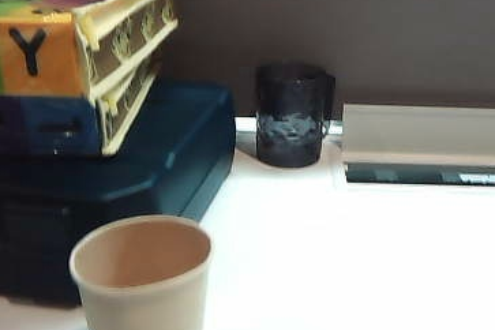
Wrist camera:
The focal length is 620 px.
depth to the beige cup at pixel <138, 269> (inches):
14.7
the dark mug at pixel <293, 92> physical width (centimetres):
8.5
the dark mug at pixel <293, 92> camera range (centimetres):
64.4
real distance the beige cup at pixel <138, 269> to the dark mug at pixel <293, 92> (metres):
0.311
